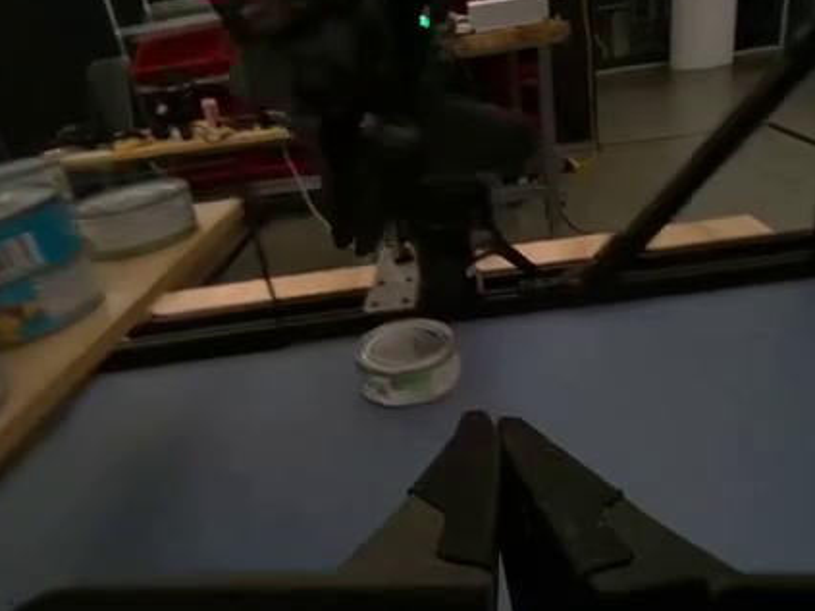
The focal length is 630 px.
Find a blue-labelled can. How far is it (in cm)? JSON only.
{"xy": [24, 309], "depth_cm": 31.5}
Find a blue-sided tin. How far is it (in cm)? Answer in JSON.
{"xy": [6, 238], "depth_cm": 30.5}
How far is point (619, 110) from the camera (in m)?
4.58
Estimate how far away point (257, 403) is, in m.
0.52
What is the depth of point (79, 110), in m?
3.82
